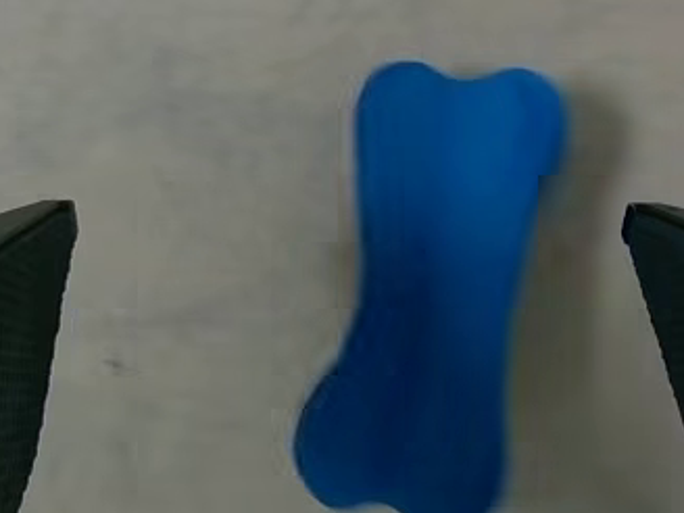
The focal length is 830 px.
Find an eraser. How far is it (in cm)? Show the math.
Pixel: (434, 290)
Edge pixels: (390, 507), (470, 79)
Span in the image = sqrt((470 - 390)^2 + (507 - 79)^2) = 435 px
Real span ≈ 6.8 cm
Distance = focal length * real span / span in the image = 830 * 6.8 / 435 = 13.0 cm
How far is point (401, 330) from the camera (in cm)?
12.7
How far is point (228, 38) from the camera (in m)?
0.162
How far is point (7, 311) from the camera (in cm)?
7.9
